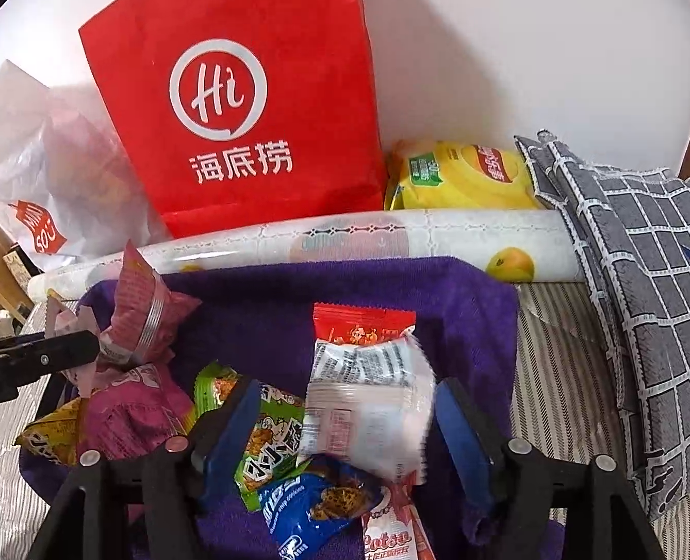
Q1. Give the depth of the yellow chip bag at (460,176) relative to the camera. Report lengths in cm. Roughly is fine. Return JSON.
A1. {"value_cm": 26}

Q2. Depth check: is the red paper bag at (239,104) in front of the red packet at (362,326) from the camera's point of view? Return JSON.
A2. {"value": false}

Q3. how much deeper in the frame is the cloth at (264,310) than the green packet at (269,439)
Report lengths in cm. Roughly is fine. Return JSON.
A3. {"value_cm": 9}

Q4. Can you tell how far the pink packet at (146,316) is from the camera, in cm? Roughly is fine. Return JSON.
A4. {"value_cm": 18}

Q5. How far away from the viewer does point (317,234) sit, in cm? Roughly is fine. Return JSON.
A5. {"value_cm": 22}

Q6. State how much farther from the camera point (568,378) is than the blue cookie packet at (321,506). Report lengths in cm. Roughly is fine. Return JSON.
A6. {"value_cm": 5}

